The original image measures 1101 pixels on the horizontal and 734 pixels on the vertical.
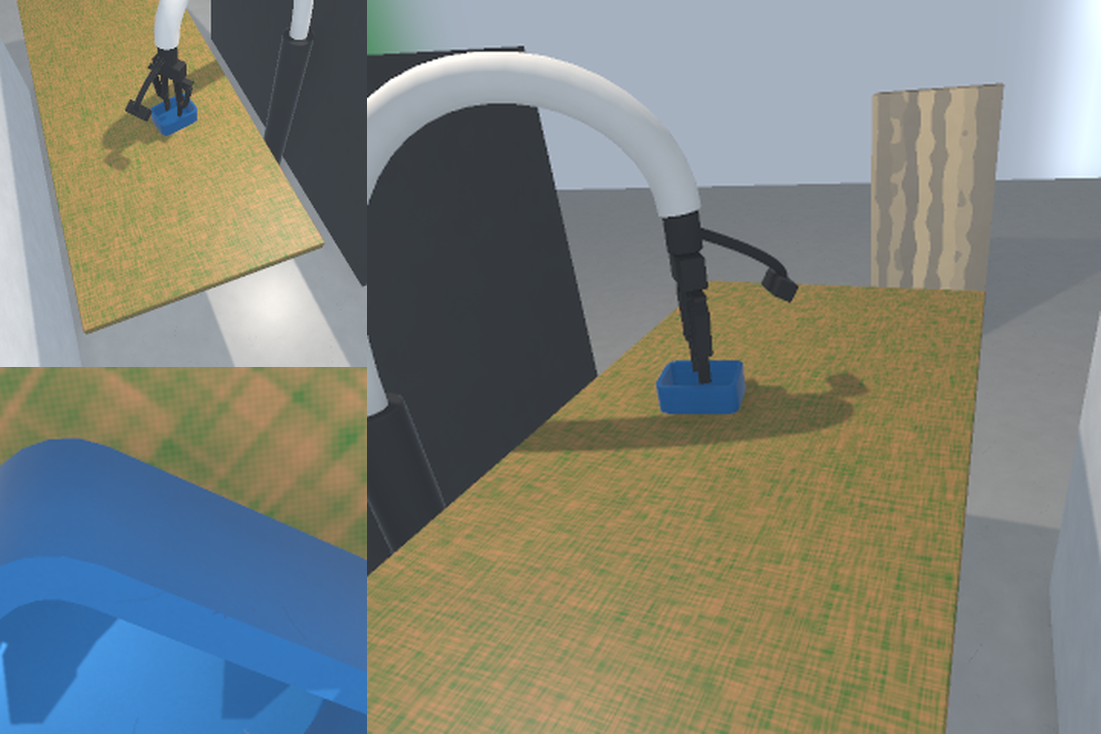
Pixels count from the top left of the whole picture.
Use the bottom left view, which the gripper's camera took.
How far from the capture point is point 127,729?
0.513 ft

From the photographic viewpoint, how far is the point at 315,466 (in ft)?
0.451

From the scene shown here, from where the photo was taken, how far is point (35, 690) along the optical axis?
15.1 centimetres

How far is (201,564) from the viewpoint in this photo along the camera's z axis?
0.114 m

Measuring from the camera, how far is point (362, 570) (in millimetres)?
141

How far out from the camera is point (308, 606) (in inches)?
4.66

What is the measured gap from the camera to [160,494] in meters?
0.127
